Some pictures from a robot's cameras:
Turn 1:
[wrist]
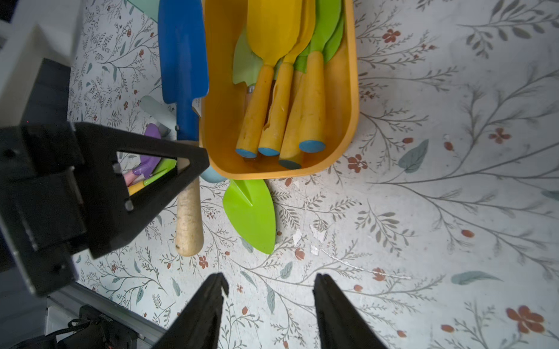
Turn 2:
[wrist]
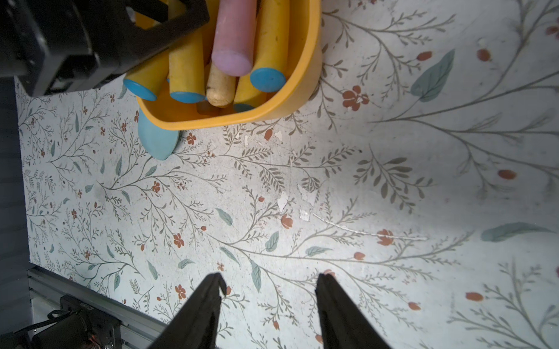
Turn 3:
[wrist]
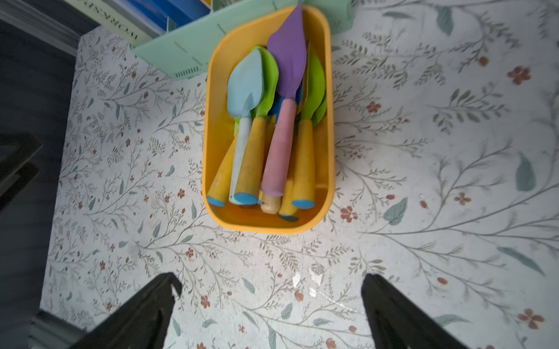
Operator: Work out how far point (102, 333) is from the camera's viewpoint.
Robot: Looks like 59 mm.
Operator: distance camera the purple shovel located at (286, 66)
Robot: The purple shovel located at (286, 66) sits about 254 mm away.
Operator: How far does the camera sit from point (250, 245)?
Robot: It's 296 mm away.
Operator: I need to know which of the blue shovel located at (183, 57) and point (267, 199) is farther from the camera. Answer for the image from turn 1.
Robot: My answer is point (267, 199).
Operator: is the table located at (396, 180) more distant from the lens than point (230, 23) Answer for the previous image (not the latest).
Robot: yep
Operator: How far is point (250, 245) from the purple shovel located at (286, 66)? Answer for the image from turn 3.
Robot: Close to 235 mm.
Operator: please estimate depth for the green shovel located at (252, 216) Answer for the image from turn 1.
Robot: I'd say 266 mm.
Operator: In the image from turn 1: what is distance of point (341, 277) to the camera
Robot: Maybe 220 mm.
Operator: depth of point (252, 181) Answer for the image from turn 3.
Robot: 230 mm or so.
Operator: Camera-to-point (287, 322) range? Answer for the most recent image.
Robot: Estimated at 265 mm.
